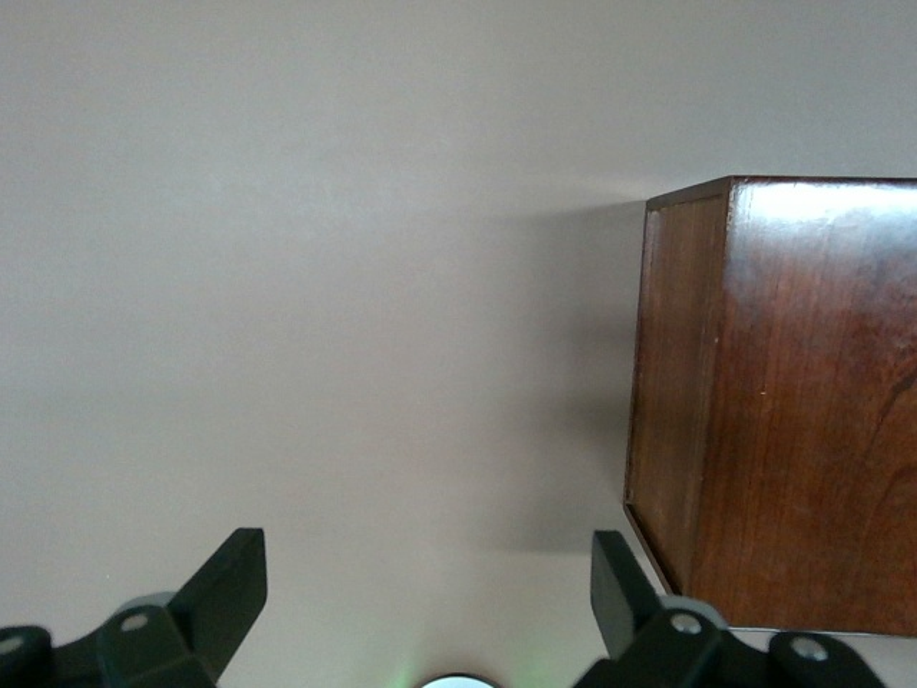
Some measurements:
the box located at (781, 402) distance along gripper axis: 24 centimeters
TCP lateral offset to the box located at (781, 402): Right: 24 centimeters
